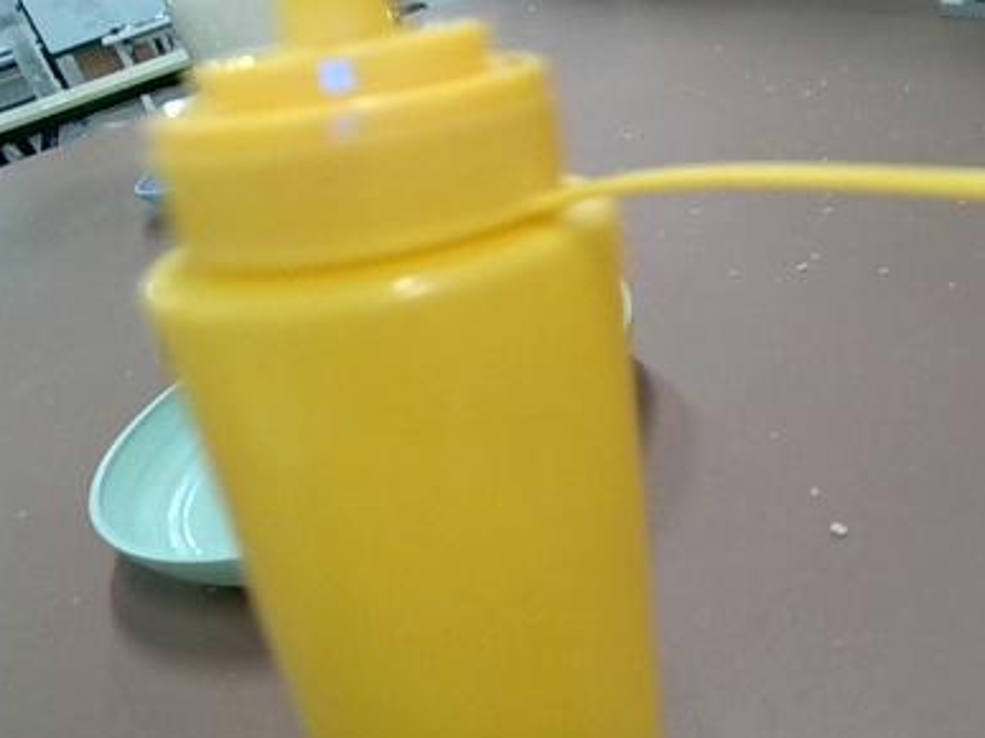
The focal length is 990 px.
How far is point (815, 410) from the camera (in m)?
0.298
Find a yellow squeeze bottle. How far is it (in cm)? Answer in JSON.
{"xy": [398, 349], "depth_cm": 7.2}
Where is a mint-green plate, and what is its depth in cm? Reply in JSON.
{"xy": [156, 497], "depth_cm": 34.8}
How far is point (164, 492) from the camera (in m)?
0.353
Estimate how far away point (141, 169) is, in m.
1.072
